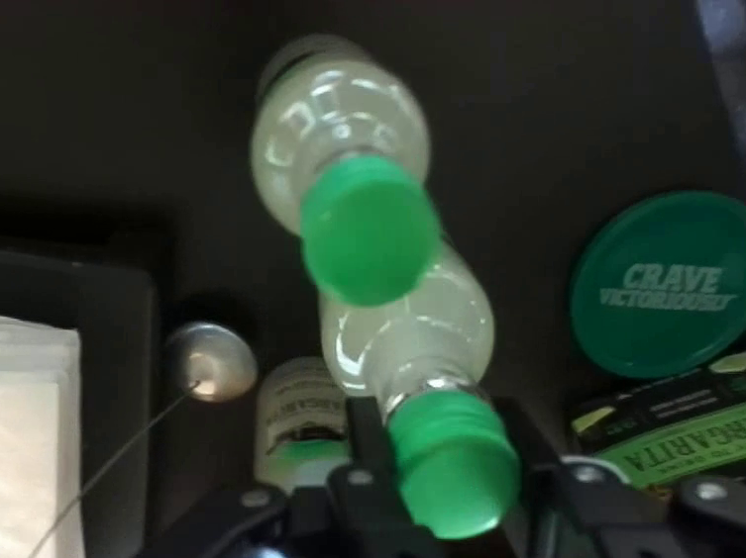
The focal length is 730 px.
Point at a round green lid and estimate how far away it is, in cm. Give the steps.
Position in the image: (456, 453)
Edges: (443, 391), (471, 536)
Span in the image = sqrt((471 - 443)^2 + (536 - 391)^2) = 148 px
Actual span: about 2.9 cm
Distance from the camera = focal length * actual span / span in the image = 730 * 2.9 / 148 = 14.3 cm
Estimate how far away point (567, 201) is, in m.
0.303
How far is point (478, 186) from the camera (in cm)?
29.8
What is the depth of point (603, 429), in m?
0.327
